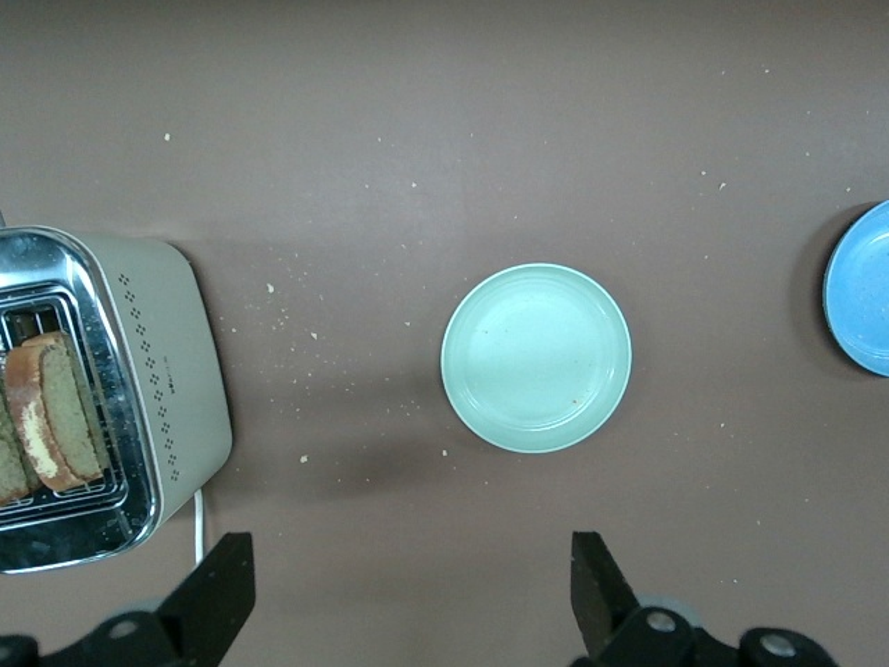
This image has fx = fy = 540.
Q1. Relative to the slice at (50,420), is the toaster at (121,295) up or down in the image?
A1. up

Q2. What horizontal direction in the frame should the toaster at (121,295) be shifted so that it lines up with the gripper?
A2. right

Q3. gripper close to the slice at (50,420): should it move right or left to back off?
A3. right

